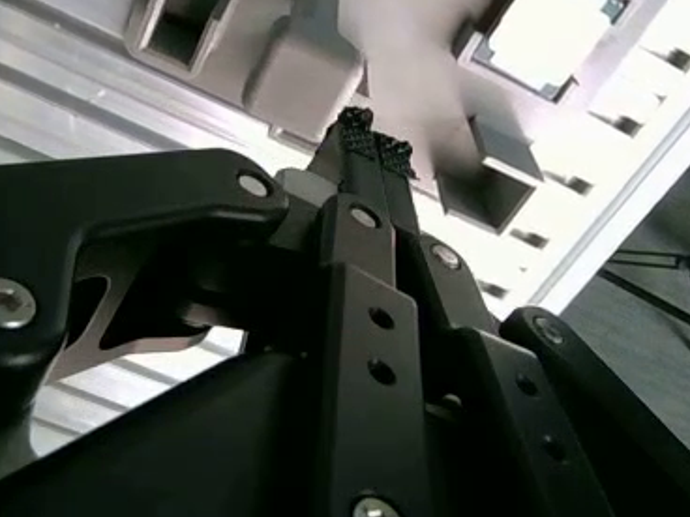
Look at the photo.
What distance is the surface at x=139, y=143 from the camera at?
386 millimeters

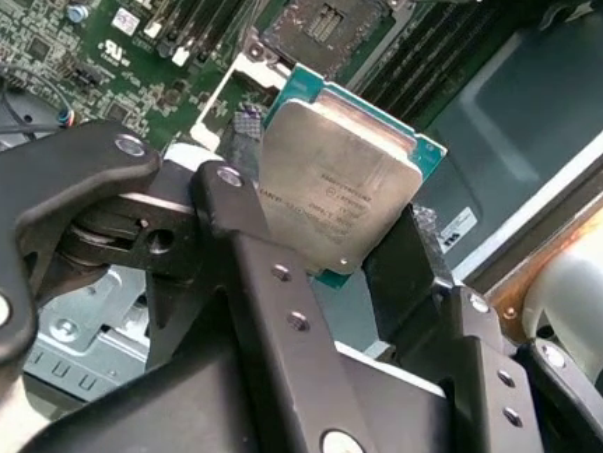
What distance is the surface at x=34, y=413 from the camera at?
62 millimeters

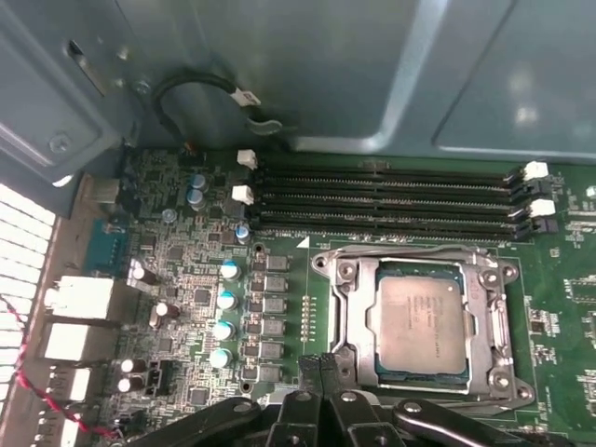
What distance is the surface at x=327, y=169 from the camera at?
202 millimeters

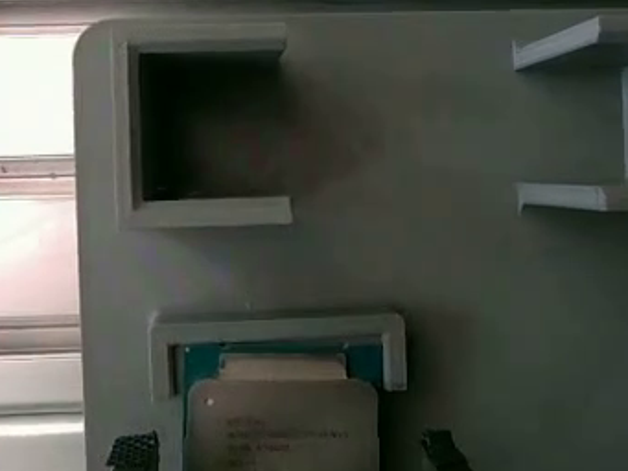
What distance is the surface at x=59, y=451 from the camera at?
183 millimeters

